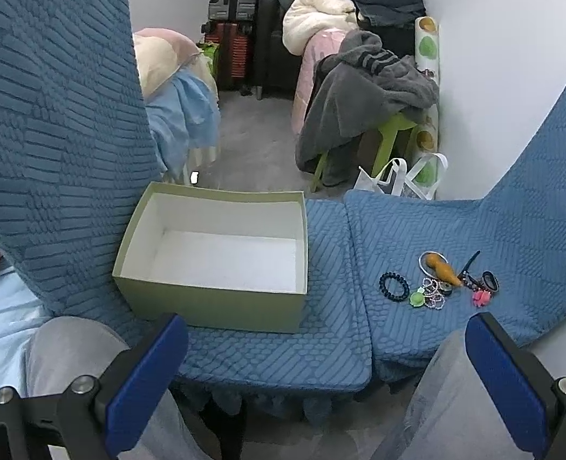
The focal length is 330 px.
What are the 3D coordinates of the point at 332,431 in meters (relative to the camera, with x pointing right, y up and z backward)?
(0.107, -0.496, -0.702)

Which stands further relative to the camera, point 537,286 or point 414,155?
point 414,155

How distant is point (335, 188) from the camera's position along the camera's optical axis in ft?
4.268

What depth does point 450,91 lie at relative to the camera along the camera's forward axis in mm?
983

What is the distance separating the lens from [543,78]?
21.57 inches

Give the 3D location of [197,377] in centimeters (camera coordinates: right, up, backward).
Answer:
(-11.7, -19.2, -39.7)

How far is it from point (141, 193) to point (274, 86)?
1.431m

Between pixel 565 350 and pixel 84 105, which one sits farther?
pixel 565 350

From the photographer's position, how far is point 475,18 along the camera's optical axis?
2.565 feet

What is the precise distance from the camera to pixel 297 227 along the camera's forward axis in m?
0.536

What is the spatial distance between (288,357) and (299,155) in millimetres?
924

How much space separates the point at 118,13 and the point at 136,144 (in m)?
0.204

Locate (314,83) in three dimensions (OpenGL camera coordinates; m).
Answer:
(0.103, 0.519, -1.096)

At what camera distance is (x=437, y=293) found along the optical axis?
0.514 metres

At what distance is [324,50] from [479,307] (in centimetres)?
104.4

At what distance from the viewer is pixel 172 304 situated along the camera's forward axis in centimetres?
39.7

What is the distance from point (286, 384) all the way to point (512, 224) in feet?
1.844

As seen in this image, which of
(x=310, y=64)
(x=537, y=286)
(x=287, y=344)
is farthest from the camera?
(x=310, y=64)

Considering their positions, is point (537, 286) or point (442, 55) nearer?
point (537, 286)

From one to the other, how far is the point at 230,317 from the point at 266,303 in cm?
6.3

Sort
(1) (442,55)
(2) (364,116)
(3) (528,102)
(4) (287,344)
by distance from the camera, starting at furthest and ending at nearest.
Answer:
(1) (442,55), (2) (364,116), (3) (528,102), (4) (287,344)

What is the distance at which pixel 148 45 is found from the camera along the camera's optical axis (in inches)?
22.55

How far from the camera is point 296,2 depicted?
127.4cm
